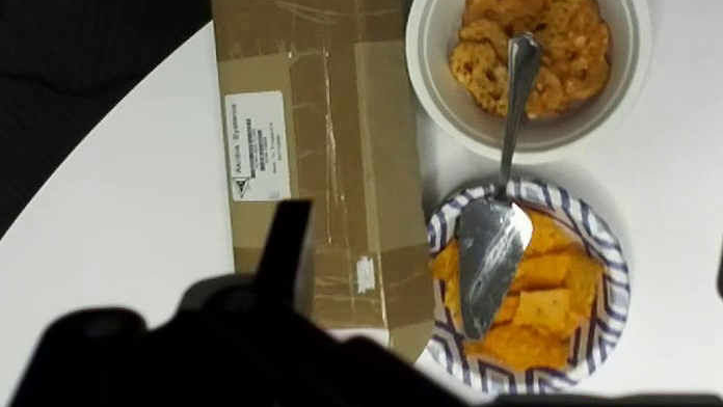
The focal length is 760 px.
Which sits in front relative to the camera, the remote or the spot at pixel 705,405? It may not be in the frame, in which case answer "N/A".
N/A
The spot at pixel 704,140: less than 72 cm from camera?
yes
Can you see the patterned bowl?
yes
